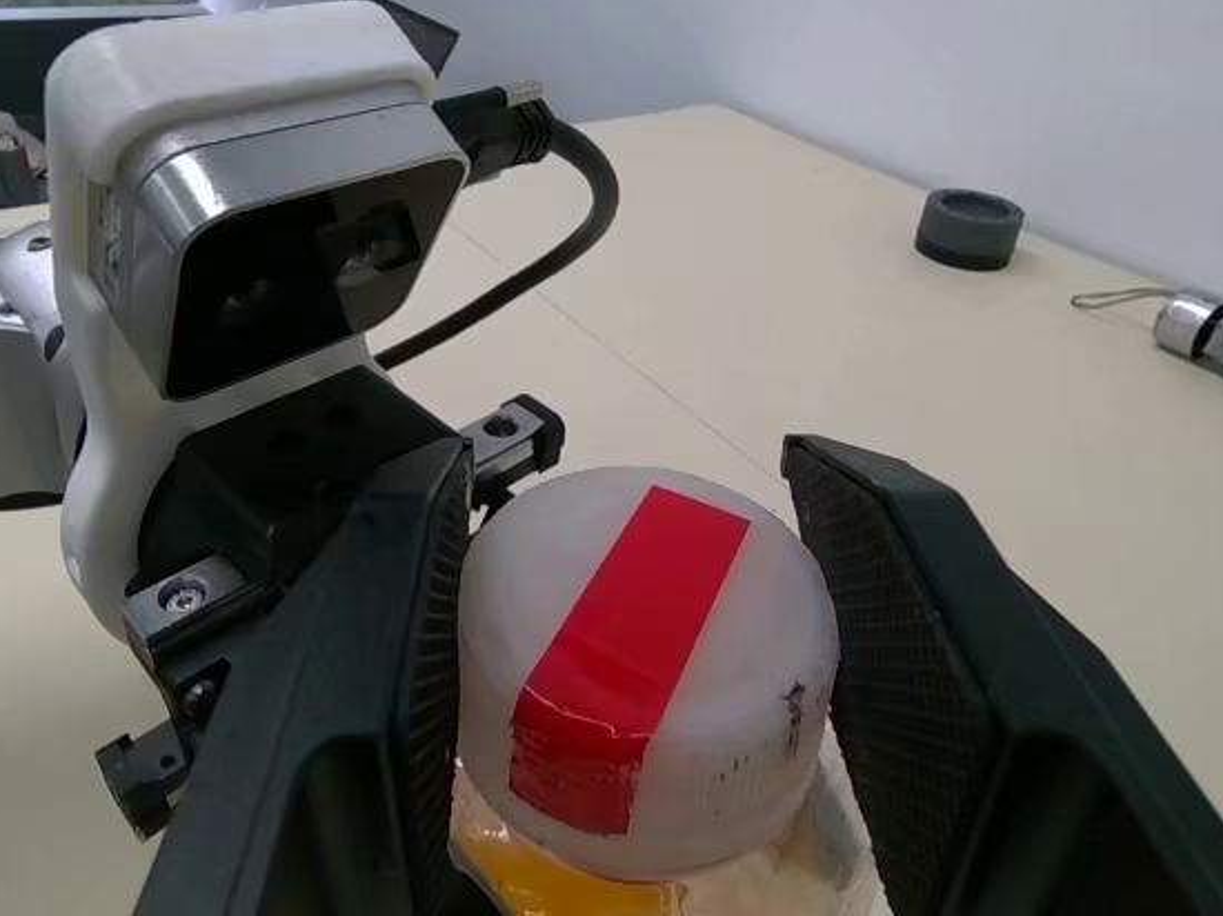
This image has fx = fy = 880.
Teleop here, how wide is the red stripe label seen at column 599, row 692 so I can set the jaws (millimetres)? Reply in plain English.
The red stripe label seen at column 599, row 692 is roughly 11 mm across.

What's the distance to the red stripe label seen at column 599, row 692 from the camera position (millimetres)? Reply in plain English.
The camera is separated from the red stripe label seen at column 599, row 692 by 75 mm.

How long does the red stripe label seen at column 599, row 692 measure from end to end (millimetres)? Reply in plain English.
Judging from the image, the red stripe label seen at column 599, row 692 is about 33 mm long.

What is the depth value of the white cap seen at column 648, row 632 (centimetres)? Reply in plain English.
The camera sees the white cap seen at column 648, row 632 at a depth of 8 cm.

